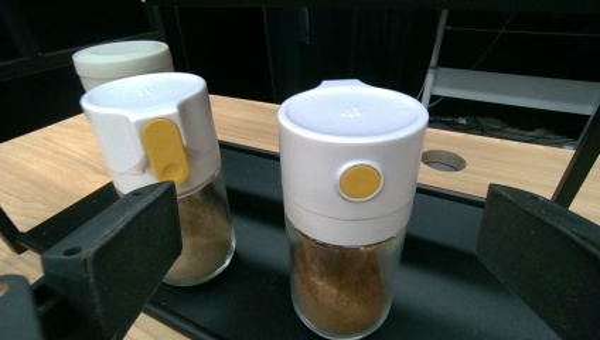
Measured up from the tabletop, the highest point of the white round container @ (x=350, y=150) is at 137 millimetres.
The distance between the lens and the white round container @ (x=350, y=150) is 105 millimetres.
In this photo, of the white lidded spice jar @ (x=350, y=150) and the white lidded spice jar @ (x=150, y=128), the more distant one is the white lidded spice jar @ (x=150, y=128).
